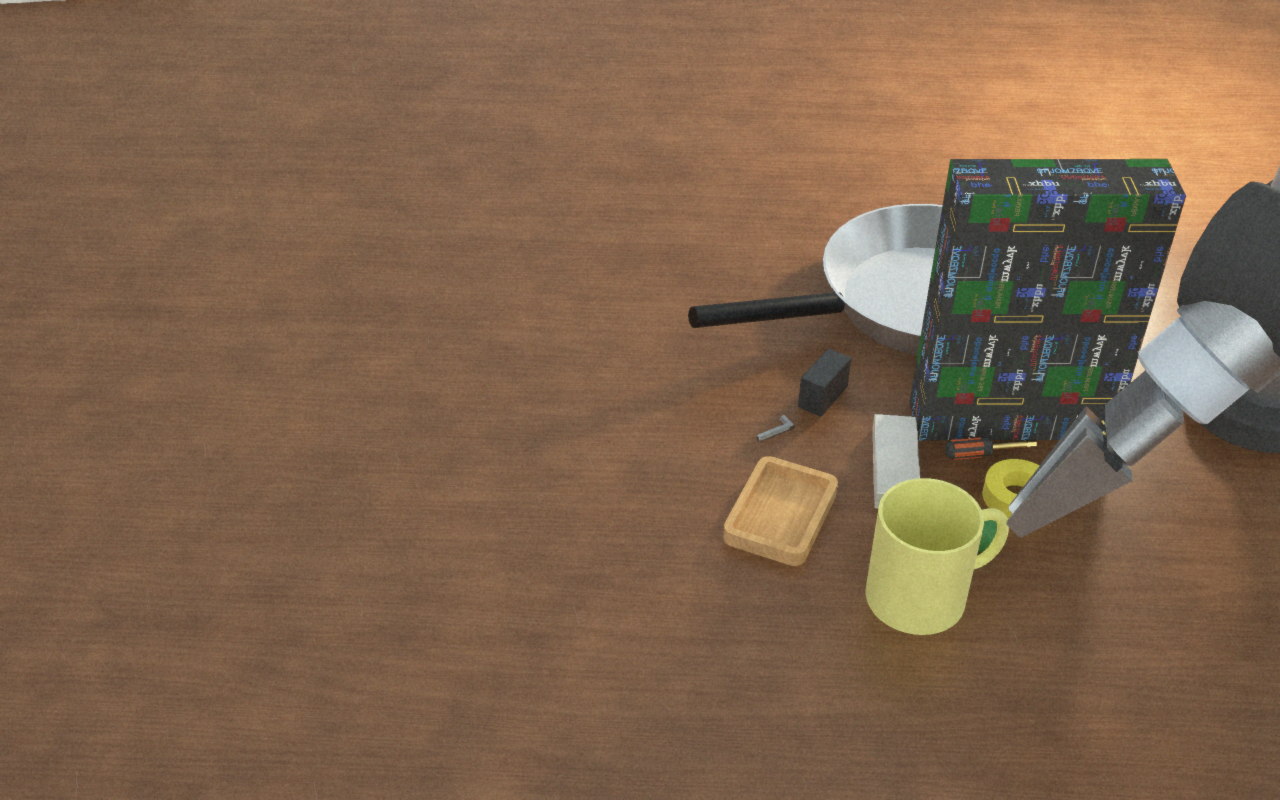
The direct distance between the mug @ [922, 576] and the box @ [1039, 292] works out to 0.29 m.
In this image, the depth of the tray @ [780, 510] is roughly 1.36 m.
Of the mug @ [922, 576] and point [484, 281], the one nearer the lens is the mug @ [922, 576].
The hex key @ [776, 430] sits 1.43 m from the camera.
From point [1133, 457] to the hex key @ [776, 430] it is 0.44 m.
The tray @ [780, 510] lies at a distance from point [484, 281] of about 0.46 m.
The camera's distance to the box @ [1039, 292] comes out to 1.31 m.
